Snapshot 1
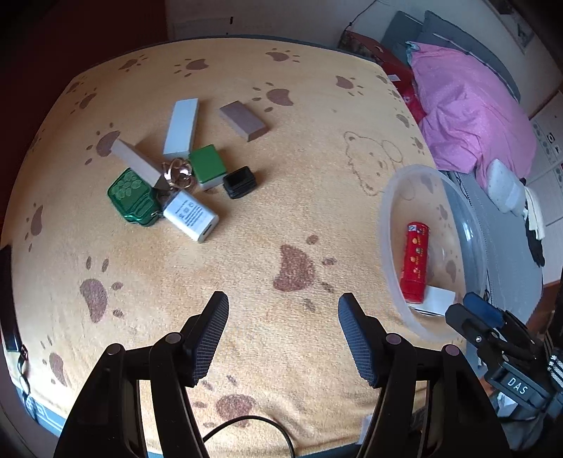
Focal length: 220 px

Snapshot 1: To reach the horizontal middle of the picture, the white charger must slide right.
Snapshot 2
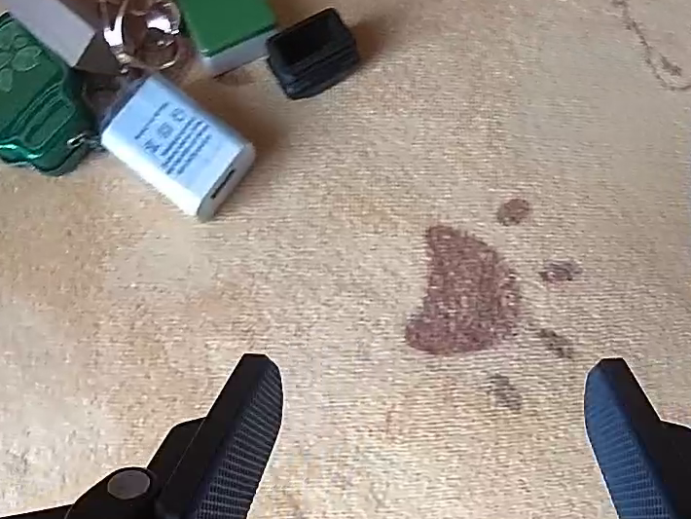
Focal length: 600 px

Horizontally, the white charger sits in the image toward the left.
